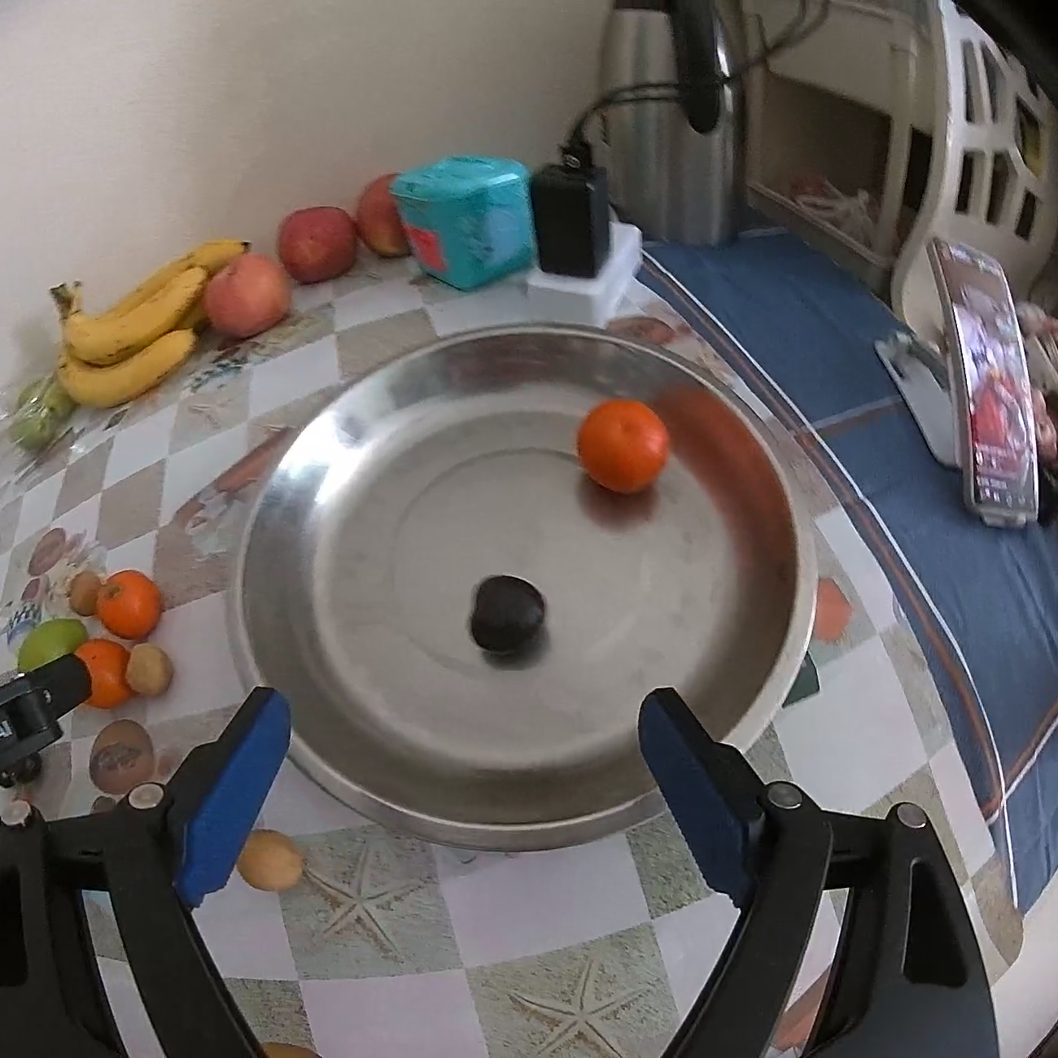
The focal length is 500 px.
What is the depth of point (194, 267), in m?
0.339
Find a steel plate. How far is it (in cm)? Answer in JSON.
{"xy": [438, 475], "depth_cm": 23.8}
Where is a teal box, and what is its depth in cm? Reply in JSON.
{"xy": [465, 211], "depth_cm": 26.6}
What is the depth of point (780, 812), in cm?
6.2
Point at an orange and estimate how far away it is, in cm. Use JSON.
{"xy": [623, 442], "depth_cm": 19.0}
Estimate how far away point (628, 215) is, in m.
0.329
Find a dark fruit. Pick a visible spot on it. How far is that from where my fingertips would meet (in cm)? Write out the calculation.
Where the fingertips would meet: pixel (464, 697), depth ≈ 12.9 cm
Dark fruit: pixel (505, 622), depth ≈ 17.2 cm
Forward = object depth - fingertip depth = 17.2 - 12.9 = 4.3 cm
Right of the fingertips ≈ 1.5 cm
Down from the fingertips ≈ -1.5 cm
Straight-line distance = √(forward² + right² + down²) = √(4.3² + 1.5² + (-1.5)²) = 4.8 cm
